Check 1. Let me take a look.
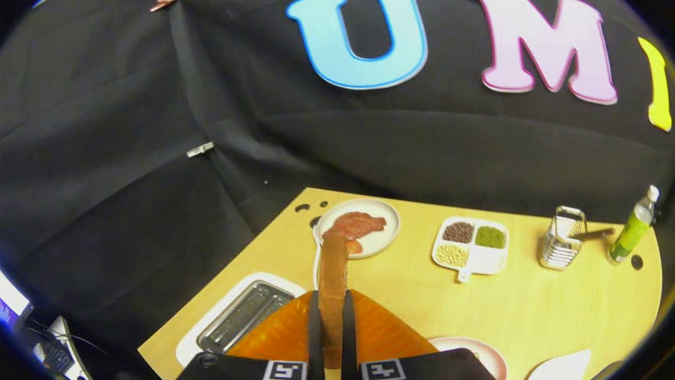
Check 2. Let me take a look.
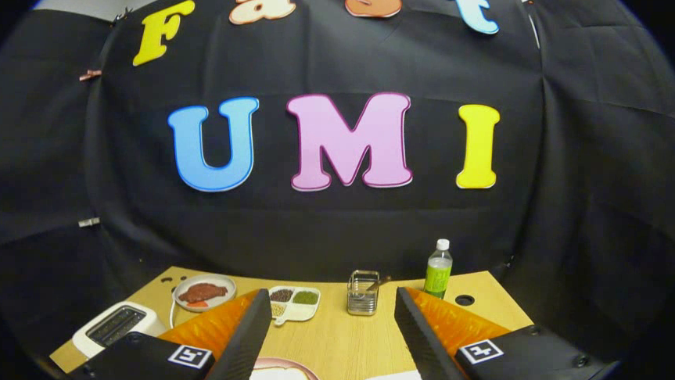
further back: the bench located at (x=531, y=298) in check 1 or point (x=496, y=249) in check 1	Point (x=496, y=249) in check 1.
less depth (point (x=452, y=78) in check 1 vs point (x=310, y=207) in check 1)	Point (x=452, y=78) in check 1.
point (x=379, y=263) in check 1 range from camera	51.6cm.
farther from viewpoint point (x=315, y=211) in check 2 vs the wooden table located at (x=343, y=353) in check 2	Point (x=315, y=211) in check 2.
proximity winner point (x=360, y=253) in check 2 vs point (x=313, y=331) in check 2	Point (x=313, y=331) in check 2.
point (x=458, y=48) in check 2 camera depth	68.0cm.
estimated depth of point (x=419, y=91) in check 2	71.9cm.
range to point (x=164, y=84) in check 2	72.4cm.
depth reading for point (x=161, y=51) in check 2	70.1cm.
